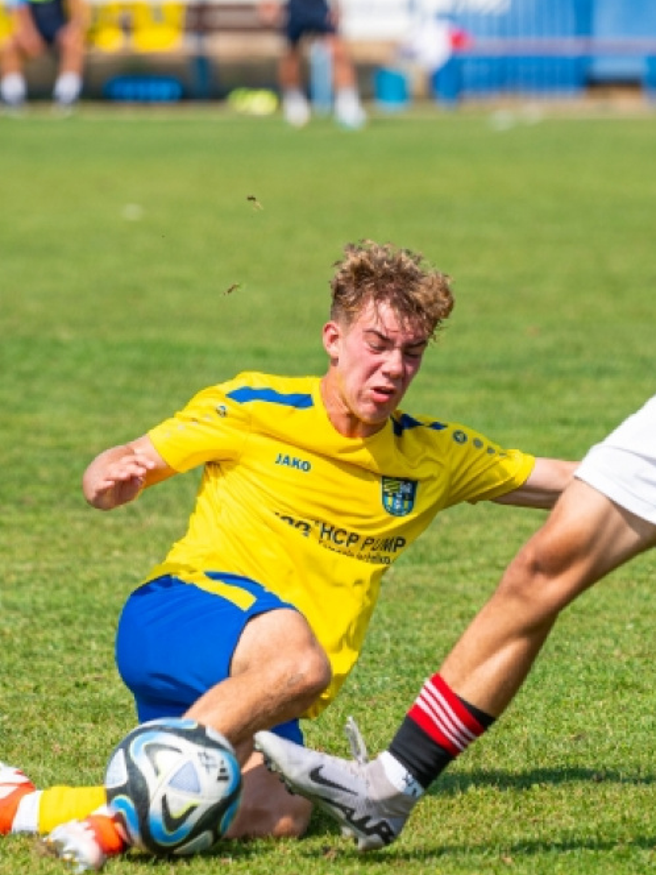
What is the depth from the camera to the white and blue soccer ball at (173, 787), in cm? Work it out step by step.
Edge pixels: (173, 718), (173, 857)
True size across the line of sight ≈ 29.0 cm
Size in pixels = 857 − 718 = 139 px
Focal length ≈ 3820 px
Depth = focal length × true size / size in pixels = 3820 × 29.0 / 139 = 797.0 cm
